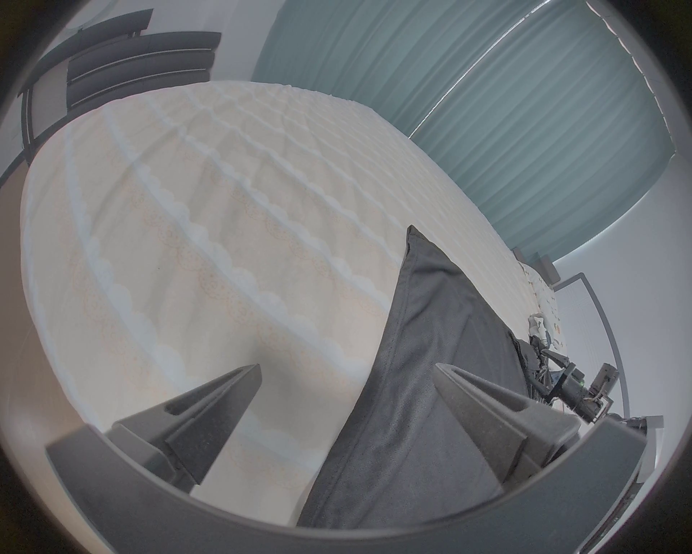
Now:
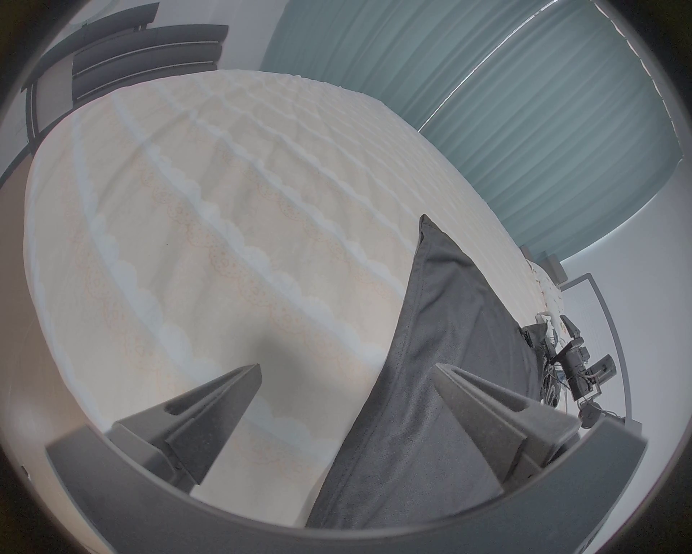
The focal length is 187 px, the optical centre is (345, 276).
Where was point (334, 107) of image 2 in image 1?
[323, 118]
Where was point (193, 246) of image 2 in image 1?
[183, 269]
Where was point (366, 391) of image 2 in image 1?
[351, 404]
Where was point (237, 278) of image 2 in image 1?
[225, 299]
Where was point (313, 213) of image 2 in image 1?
[299, 231]
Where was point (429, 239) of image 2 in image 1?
[416, 250]
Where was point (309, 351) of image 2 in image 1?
[295, 367]
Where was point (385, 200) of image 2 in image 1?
[372, 213]
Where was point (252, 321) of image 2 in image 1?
[241, 340]
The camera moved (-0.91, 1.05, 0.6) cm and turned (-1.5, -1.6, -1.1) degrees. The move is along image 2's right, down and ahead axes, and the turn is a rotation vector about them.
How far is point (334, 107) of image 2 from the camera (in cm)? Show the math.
Same point in image 1: (323, 118)
Lens distortion: too large to triangulate
Depth by eye ≈ 36.9 cm
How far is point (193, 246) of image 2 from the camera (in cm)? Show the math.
Same point in image 1: (183, 269)
Lens distortion: too large to triangulate
Depth by eye ≈ 10.5 cm
